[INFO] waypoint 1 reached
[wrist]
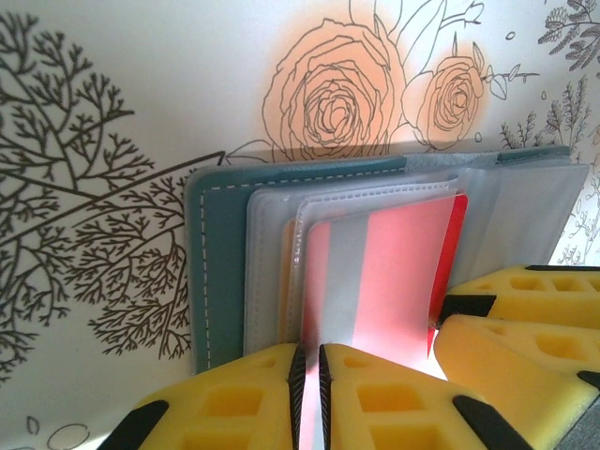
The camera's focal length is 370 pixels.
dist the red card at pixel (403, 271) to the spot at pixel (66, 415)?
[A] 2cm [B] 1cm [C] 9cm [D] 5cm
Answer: C
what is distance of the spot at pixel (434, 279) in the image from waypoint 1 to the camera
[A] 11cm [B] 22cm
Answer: A
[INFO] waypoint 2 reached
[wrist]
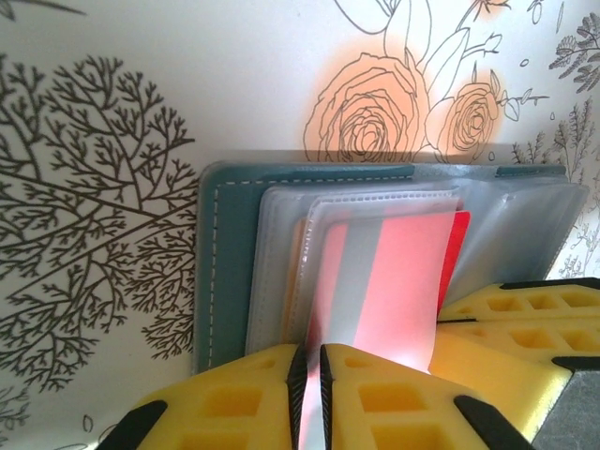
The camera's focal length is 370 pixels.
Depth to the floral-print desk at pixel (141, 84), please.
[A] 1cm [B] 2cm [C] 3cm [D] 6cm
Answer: D
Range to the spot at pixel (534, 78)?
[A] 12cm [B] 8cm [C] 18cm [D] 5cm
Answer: A
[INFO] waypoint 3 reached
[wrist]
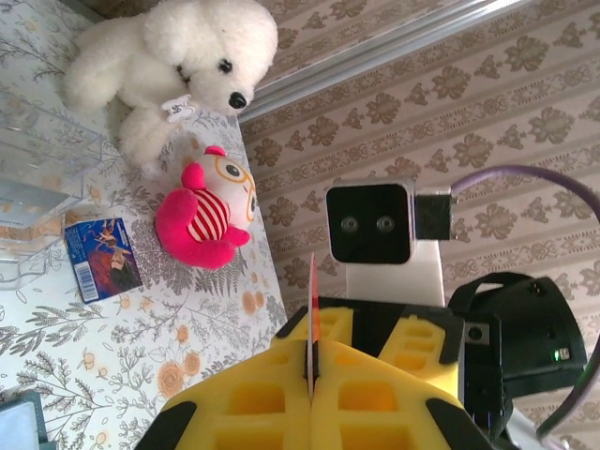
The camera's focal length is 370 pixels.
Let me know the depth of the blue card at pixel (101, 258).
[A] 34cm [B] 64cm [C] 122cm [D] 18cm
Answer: A
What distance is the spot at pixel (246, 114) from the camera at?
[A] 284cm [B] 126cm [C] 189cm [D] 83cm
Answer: D
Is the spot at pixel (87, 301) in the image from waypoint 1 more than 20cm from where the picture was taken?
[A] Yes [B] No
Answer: B
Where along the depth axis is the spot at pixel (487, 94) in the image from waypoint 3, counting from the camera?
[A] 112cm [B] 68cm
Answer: B
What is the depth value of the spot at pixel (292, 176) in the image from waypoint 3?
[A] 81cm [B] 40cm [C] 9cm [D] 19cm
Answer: A
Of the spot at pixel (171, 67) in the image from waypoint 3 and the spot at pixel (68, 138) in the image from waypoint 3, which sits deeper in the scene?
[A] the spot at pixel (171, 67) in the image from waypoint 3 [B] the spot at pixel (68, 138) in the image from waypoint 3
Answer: A
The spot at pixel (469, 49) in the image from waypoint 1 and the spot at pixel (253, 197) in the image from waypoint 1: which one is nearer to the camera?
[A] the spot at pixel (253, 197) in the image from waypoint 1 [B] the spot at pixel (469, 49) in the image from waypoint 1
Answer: A
